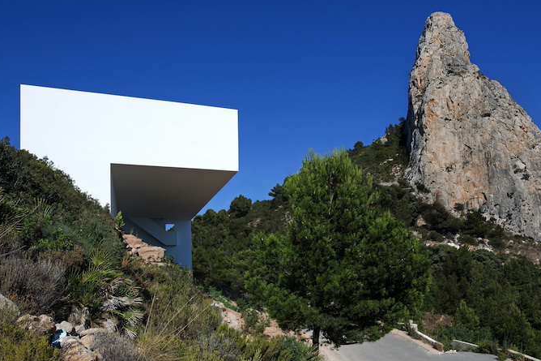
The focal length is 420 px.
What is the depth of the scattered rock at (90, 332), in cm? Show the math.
Endpoints: (78, 333), (106, 329)
Physical span ≈ 23.2 cm
Span in pixels = sqrt((106 - 78)^2 + (333 - 329)^2) = 28 px
Distance = focal length * physical span / span in pixels = 420 * 23.2 / 28 = 348.0 cm
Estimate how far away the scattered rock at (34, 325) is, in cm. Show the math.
Endpoints: (18, 317), (56, 329)
Physical span ≈ 26.7 cm
Span in pixels = sqrt((56 - 18)^2 + (329 - 317)^2) = 40 px
Distance = focal length * physical span / span in pixels = 420 * 26.7 / 40 = 280.4 cm
